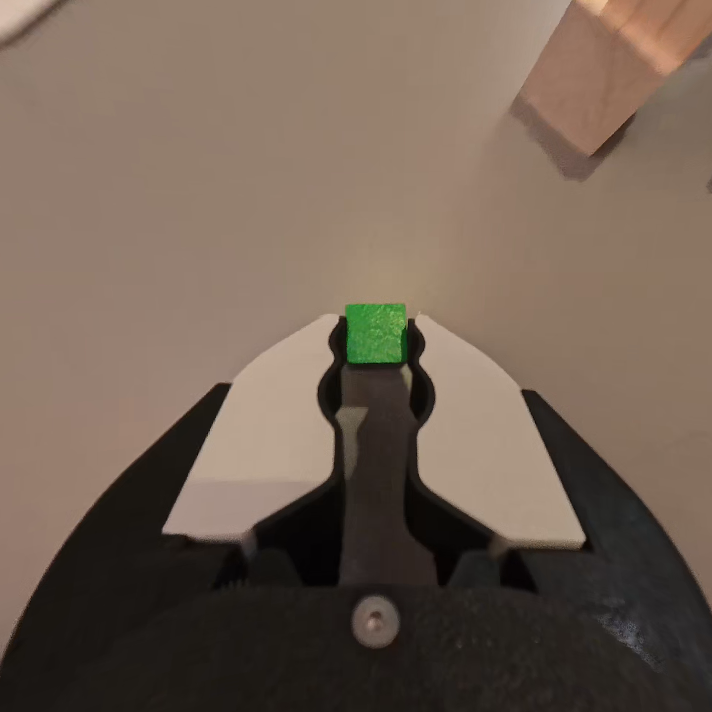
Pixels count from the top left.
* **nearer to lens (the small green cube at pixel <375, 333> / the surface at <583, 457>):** surface at <583, 457>
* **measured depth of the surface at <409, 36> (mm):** 199
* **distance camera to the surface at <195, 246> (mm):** 176
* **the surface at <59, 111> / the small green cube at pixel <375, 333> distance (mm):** 178
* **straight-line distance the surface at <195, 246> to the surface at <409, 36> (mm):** 154
